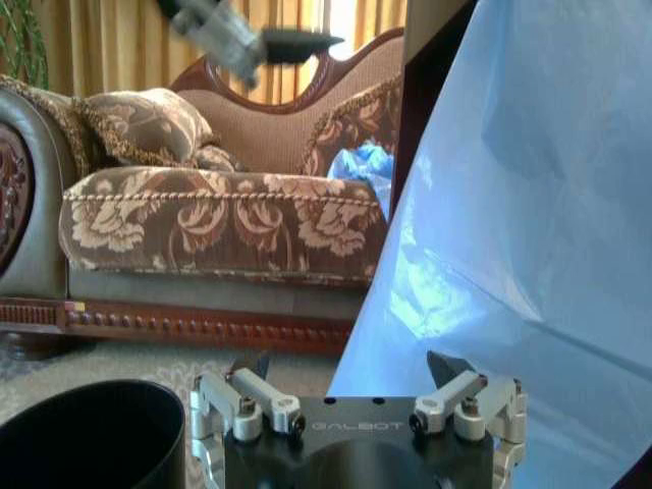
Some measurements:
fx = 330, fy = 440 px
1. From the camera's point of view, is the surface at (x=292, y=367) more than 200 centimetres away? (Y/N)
N
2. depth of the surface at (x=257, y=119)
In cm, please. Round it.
Approx. 175 centimetres
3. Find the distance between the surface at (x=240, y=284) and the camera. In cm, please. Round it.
Approx. 98 centimetres
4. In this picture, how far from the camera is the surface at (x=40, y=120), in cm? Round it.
Approx. 90 centimetres
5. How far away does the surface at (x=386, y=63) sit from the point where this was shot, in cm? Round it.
Approx. 180 centimetres
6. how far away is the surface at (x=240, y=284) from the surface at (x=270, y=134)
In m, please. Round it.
Approx. 0.92 metres
